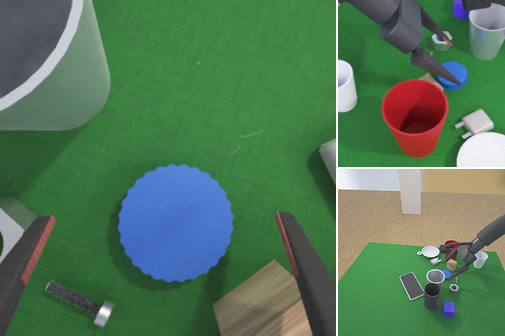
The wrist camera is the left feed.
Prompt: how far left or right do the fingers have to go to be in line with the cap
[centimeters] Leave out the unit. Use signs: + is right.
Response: +0.3

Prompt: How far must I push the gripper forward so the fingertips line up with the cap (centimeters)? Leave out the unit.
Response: 1.3

